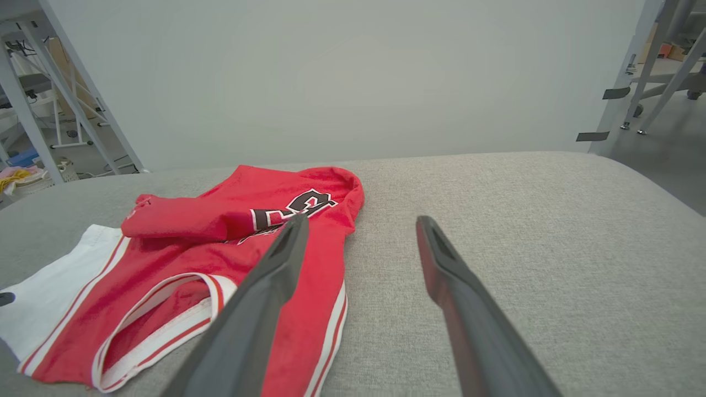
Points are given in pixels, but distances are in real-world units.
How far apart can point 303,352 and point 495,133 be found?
602mm

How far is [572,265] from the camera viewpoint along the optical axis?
221 millimetres

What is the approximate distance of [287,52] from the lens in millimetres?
543

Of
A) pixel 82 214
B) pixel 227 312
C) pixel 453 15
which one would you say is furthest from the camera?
pixel 453 15

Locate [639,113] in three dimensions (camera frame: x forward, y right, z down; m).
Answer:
(1.316, 1.476, -0.431)

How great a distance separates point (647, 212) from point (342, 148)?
0.528 m

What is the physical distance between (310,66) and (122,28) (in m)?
0.414

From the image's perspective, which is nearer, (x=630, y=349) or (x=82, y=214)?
(x=630, y=349)

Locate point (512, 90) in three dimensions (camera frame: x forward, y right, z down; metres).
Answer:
(0.537, 0.324, -0.216)

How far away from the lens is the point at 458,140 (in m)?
0.612

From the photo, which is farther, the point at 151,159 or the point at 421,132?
the point at 151,159

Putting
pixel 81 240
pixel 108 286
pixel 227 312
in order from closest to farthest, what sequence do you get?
1. pixel 227 312
2. pixel 108 286
3. pixel 81 240

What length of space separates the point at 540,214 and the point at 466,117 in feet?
1.185

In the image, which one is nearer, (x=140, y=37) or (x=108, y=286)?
(x=108, y=286)

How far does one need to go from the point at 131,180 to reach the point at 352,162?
0.378 m

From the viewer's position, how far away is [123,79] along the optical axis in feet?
2.034

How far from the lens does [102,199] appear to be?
396mm

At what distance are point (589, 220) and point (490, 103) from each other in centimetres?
36.9

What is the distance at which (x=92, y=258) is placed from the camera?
0.930ft

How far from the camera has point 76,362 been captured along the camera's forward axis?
0.622 feet

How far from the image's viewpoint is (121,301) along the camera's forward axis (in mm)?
226

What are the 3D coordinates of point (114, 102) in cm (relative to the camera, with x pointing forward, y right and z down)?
(66.1, -60.2, -24.0)

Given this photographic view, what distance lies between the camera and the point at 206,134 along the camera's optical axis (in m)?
0.681
